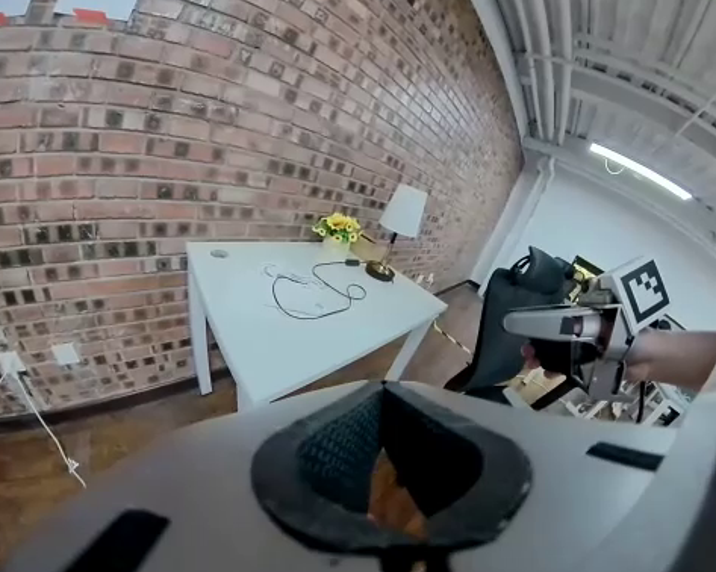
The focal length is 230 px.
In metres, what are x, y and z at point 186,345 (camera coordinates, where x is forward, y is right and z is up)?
(0.842, -0.720, -0.258)

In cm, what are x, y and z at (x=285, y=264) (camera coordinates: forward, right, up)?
(75.9, -24.7, 7.3)

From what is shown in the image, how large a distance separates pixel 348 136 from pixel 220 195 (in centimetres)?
54.8

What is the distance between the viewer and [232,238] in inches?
29.94

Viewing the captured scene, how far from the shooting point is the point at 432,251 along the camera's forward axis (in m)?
2.035

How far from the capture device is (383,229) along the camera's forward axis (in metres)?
1.345

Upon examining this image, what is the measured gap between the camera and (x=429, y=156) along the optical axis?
123.5cm

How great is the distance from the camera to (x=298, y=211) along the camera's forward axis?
886mm

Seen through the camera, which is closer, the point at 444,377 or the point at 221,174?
the point at 221,174

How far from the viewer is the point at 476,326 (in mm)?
2581

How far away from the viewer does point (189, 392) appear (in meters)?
0.949

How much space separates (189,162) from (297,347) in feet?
1.974

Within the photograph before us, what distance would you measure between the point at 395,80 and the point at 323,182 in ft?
1.886

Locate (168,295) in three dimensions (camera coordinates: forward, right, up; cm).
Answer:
(69.3, -67.0, -4.3)

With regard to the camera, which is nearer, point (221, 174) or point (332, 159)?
point (221, 174)

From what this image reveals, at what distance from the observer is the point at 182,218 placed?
1.981 ft

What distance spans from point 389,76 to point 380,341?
1055mm

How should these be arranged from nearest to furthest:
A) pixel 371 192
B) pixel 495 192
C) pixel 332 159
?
1. pixel 332 159
2. pixel 371 192
3. pixel 495 192

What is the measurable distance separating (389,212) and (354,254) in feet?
0.993

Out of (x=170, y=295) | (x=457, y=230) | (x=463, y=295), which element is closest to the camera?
(x=170, y=295)

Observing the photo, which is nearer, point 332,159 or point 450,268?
point 332,159

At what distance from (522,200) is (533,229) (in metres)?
0.511

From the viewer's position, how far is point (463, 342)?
2202mm
